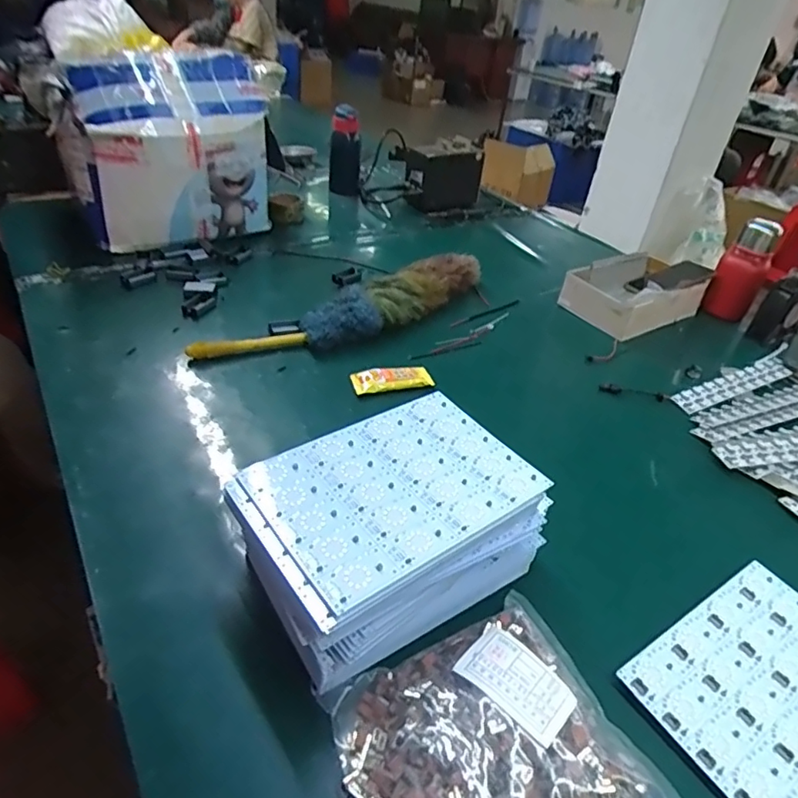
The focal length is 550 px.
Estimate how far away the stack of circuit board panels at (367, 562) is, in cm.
52.5
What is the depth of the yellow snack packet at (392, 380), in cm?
80.7
